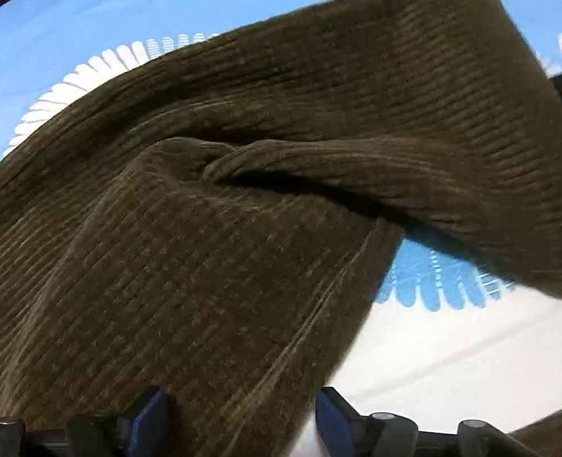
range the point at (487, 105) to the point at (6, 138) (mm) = 329
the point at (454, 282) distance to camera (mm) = 213
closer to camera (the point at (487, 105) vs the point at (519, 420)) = point at (519, 420)
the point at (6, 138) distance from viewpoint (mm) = 268
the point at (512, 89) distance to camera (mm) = 212
